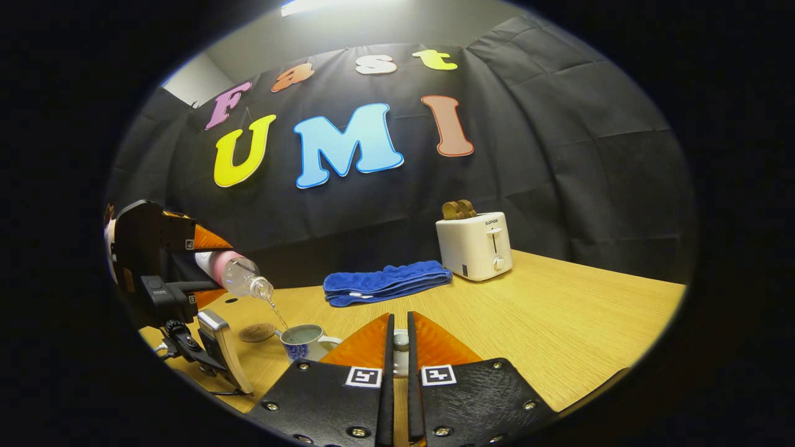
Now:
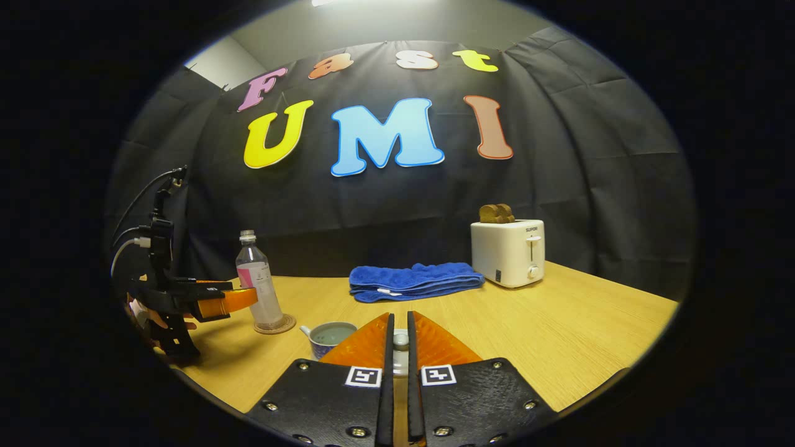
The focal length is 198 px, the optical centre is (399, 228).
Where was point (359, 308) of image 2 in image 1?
[333, 312]
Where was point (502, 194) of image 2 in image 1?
[465, 189]
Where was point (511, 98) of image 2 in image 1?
[470, 94]
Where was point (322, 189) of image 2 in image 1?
[289, 202]
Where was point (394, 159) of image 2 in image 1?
[355, 167]
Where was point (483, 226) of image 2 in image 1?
[446, 223]
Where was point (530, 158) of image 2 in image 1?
[492, 152]
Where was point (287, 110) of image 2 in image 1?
[251, 126]
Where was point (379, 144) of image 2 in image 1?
[340, 153]
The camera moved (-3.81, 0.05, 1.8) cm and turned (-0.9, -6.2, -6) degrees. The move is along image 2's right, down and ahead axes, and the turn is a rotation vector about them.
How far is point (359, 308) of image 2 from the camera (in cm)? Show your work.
In image 1: (333, 312)
Lens distortion: too large to triangulate
Depth ≈ 38.3 cm
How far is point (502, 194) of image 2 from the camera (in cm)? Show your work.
In image 1: (465, 189)
Lens distortion: too large to triangulate
Depth ≈ 61.3 cm
